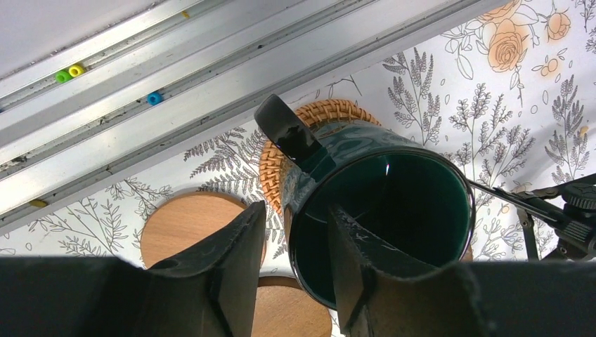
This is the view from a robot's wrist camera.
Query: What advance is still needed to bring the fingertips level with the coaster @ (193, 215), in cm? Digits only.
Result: 3.0
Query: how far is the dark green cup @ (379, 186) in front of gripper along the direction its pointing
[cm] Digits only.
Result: 4.4
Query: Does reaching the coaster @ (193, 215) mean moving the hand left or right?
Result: left
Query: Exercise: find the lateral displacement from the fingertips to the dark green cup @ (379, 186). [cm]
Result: right 5.7
